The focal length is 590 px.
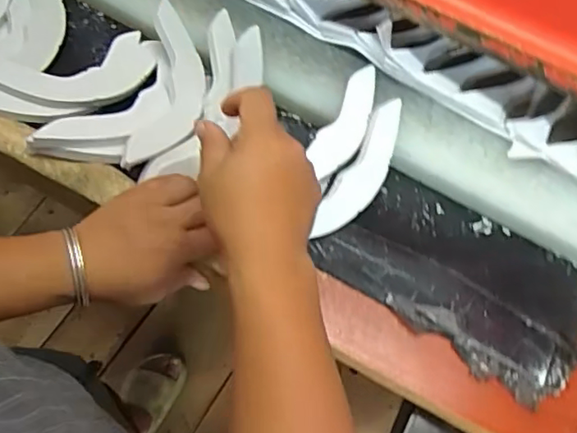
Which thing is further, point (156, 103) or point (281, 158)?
point (156, 103)

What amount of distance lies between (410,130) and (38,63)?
1.168 feet

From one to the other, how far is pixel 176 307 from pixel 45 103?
2.843ft

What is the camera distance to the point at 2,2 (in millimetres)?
575

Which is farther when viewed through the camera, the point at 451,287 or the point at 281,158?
the point at 451,287

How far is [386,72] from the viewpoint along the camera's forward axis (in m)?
0.580

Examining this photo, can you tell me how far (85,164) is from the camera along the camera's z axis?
499 millimetres

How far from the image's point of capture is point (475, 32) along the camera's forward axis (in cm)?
51.3

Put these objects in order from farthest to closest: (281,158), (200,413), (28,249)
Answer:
(200,413), (28,249), (281,158)

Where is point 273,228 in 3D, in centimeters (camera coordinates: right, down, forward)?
(-0.9, 0.7, 37.1)

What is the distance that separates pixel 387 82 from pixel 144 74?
241 mm

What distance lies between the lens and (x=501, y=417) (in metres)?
0.492

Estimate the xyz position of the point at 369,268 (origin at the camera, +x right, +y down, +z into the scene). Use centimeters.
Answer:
(7.3, 4.6, 52.7)

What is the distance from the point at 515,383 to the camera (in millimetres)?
499

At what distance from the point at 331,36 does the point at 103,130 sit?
0.797 feet

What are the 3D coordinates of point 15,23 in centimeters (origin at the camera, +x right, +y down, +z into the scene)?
(-27.1, -19.1, 57.4)

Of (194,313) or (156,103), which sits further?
(194,313)

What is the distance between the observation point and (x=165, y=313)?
1333mm

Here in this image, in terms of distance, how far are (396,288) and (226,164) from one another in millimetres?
222

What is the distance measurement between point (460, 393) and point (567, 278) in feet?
0.514

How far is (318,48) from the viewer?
0.595m

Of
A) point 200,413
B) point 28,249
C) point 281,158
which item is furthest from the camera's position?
point 200,413

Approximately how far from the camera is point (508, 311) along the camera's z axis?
0.524m
